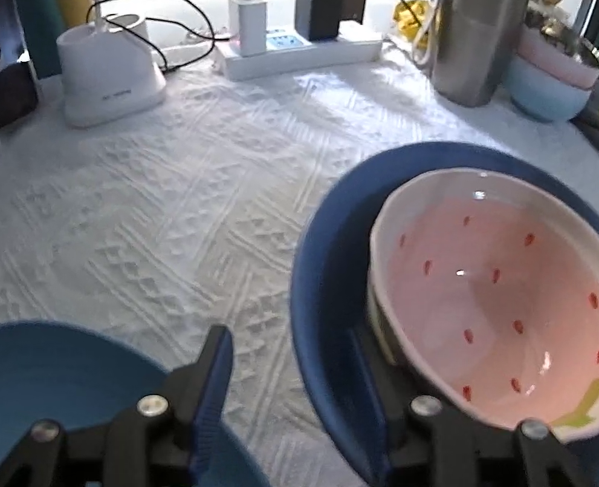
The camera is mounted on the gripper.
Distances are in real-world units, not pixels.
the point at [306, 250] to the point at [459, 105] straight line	317 millimeters
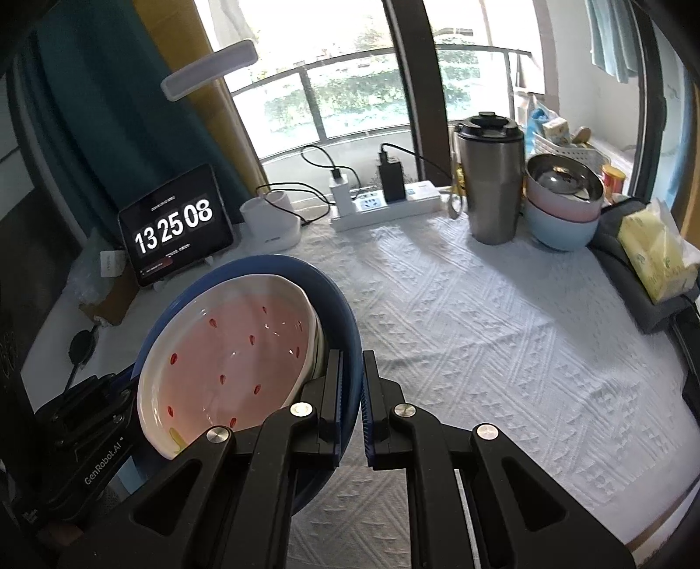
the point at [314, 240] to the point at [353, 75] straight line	1599 millimeters
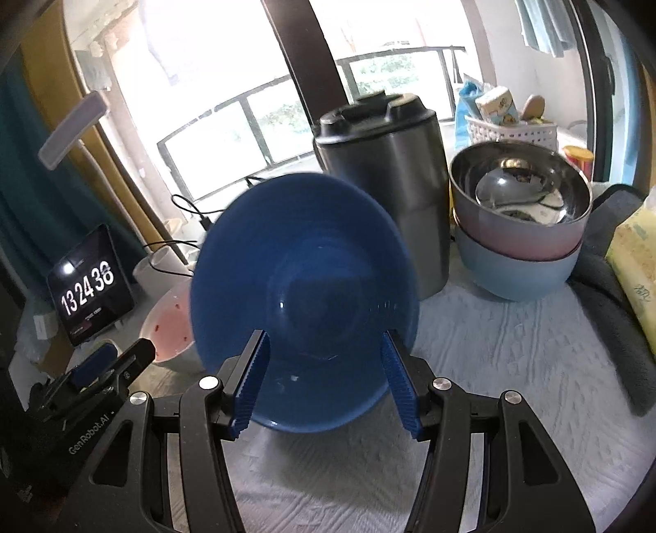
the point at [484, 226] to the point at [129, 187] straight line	485 millimeters
